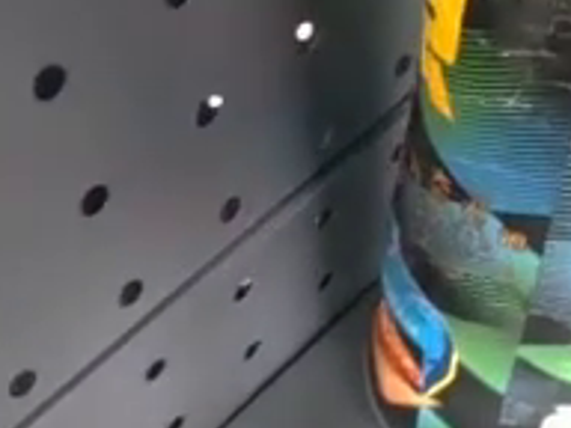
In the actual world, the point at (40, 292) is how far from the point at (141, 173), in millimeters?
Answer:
25 mm
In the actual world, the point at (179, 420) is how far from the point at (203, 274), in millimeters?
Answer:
40 mm
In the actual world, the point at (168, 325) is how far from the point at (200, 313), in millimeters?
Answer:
9 mm
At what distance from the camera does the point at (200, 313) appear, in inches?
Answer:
8 in
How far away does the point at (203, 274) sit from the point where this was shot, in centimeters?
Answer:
19 cm
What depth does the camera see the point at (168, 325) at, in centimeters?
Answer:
19 cm
